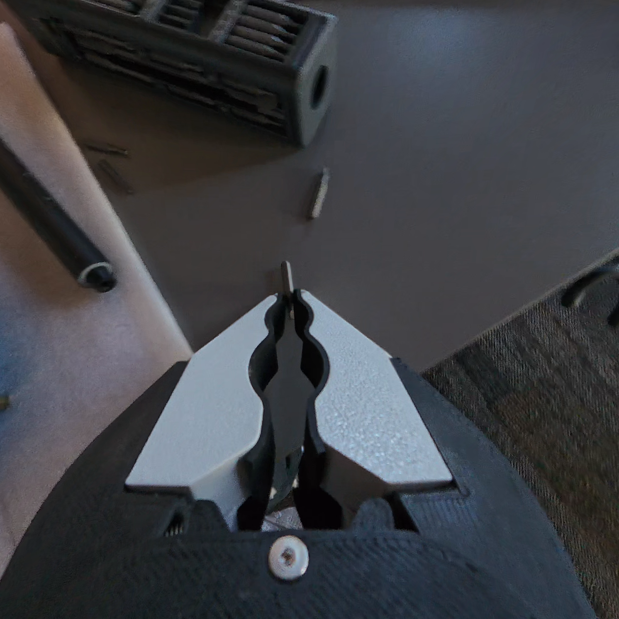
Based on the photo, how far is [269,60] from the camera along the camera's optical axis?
0.462ft

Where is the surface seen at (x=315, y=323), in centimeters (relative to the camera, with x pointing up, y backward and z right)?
(-0.5, -11.2, 0.2)

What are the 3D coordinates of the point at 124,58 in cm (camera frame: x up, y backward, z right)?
(12.7, -17.3, -9.5)

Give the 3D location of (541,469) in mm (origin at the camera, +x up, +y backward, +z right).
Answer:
(-363, -759, 519)

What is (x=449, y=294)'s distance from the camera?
0.153 metres

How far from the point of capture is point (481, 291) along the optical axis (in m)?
0.153

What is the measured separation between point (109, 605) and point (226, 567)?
1.6 centimetres

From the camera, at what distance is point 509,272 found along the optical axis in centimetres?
15.5

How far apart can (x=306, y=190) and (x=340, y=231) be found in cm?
2.8

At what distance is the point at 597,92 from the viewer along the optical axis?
0.175 metres

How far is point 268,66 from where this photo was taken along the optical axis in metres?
0.141

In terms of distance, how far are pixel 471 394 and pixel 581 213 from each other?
74.3cm

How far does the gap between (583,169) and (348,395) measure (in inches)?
6.57

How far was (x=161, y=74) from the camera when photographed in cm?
17.3

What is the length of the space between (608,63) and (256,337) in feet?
0.729

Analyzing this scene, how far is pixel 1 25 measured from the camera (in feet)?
0.672

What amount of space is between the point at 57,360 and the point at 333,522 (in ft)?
0.475

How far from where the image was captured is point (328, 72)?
163 millimetres
